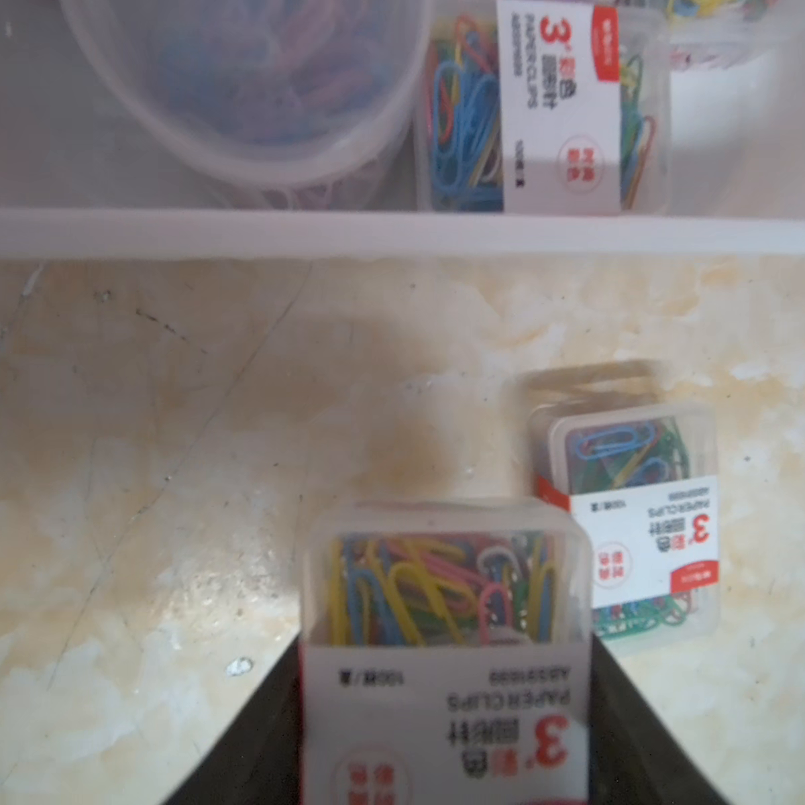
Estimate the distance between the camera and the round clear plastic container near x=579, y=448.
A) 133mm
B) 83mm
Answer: A
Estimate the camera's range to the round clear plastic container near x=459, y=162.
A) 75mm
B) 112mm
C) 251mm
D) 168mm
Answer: B
